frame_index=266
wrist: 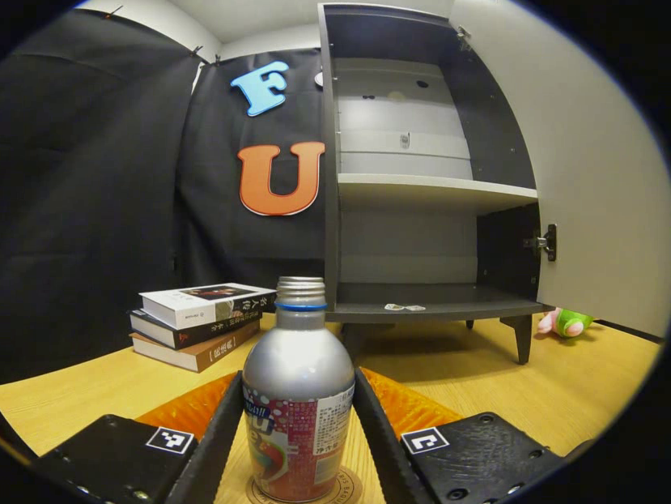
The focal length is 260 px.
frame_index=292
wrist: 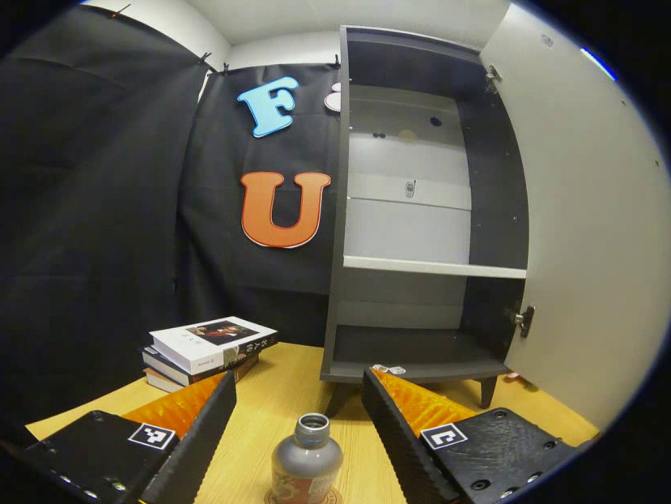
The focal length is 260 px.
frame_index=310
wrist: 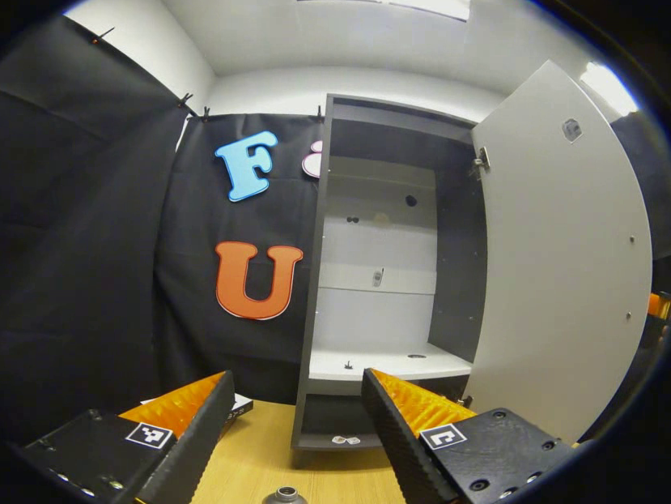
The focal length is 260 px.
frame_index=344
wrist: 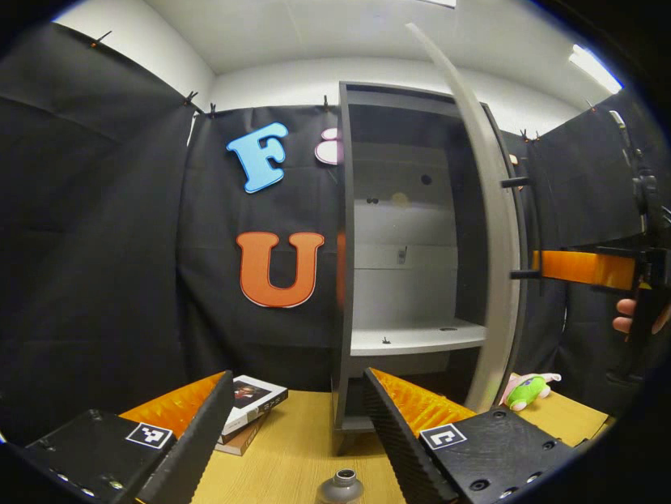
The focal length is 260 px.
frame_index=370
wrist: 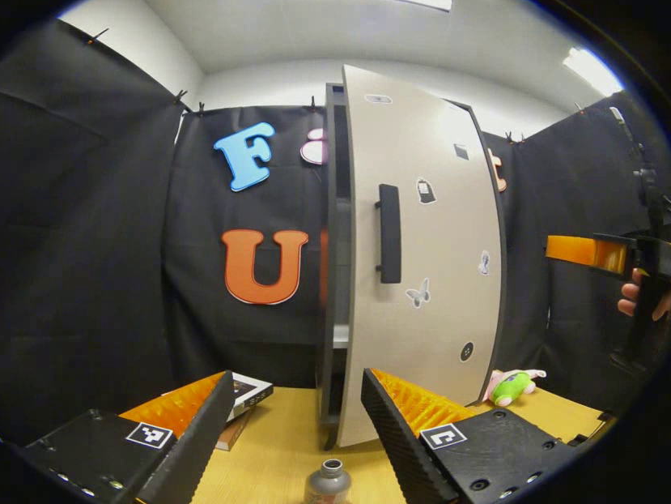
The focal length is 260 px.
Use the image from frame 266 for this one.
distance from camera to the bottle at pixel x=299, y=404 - 0.090 metres
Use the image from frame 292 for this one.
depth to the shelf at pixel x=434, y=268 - 0.350 metres
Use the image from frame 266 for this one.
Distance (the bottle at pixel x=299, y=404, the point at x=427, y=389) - 0.315 metres
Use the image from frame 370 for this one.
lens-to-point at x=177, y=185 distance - 0.840 metres
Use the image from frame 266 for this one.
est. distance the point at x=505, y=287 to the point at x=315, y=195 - 0.576 metres
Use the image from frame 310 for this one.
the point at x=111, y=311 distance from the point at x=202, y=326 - 0.326 metres
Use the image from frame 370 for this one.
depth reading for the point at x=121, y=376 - 0.513 metres
